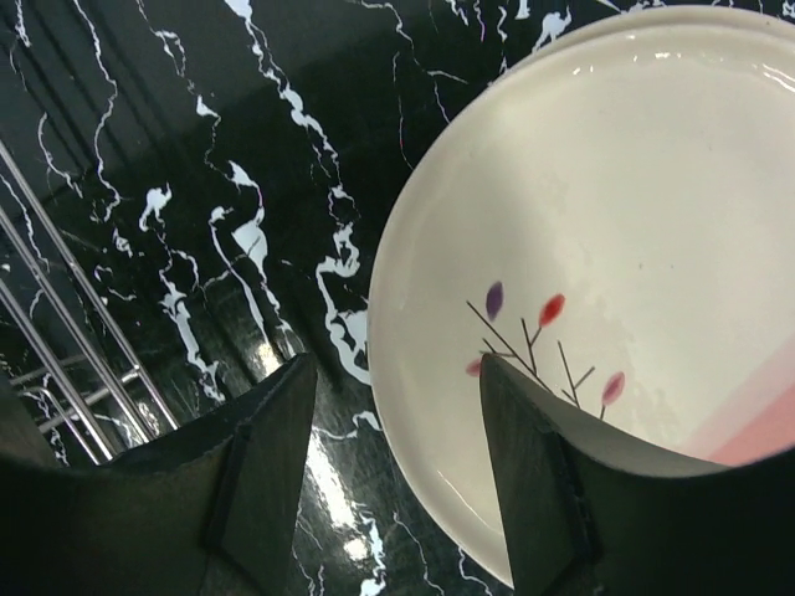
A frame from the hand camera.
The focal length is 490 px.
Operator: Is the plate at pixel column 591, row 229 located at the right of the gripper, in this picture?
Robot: Yes.
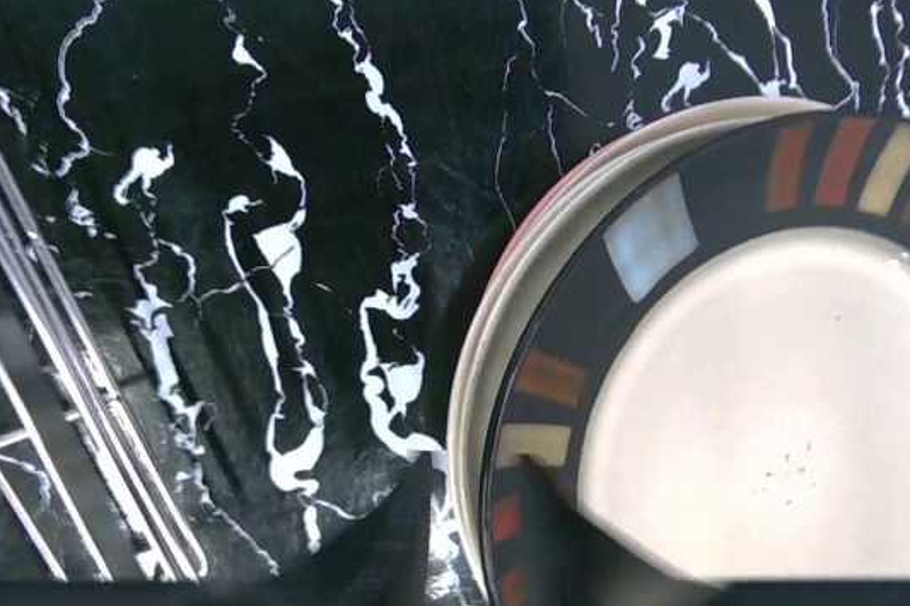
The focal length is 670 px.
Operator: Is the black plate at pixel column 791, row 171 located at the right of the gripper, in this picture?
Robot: Yes.
